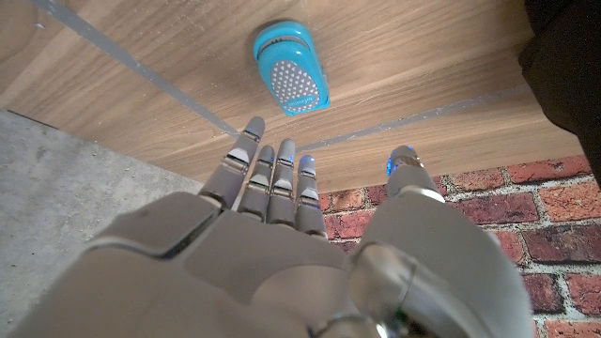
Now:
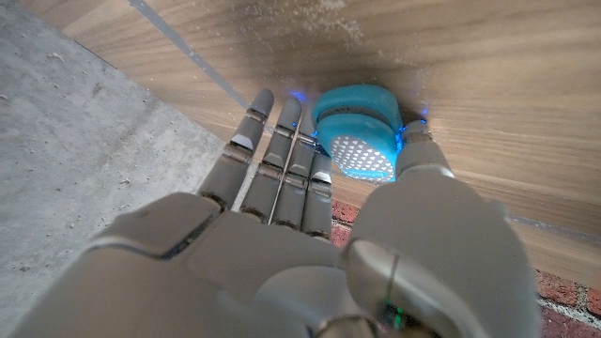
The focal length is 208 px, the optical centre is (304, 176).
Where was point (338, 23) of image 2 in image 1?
out of view
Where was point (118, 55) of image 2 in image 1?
[62, 107]
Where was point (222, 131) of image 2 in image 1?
[182, 161]
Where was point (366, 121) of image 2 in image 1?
[281, 43]
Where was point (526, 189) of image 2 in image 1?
[409, 77]
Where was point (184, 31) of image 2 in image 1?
[129, 43]
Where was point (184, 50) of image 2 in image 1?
[131, 65]
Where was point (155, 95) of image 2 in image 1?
[104, 146]
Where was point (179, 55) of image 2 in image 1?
[127, 74]
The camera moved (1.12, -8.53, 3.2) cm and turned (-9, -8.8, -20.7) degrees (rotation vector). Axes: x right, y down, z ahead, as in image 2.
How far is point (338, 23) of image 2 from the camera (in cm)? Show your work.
In image 1: out of view, so can't triangulate
Estimated depth ≈ 9.4 cm
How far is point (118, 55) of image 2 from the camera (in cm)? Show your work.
In image 1: (62, 107)
Lens distortion: small, but non-square pixels can throw off triangulation
Estimated depth ≈ 24.6 cm
